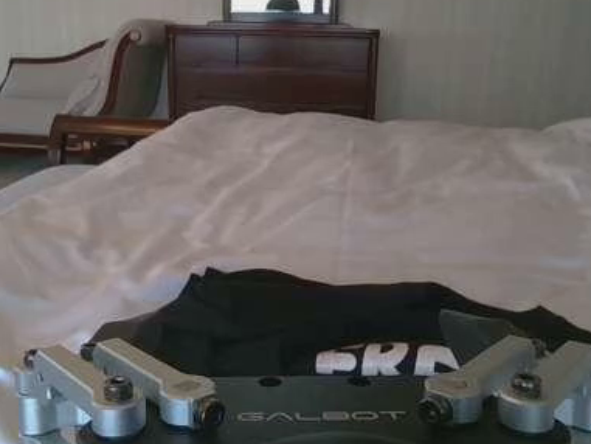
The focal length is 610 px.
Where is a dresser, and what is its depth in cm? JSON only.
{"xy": [292, 67], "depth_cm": 325.8}
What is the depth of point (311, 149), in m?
1.291
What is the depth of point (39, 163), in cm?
371.6
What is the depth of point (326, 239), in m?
0.782
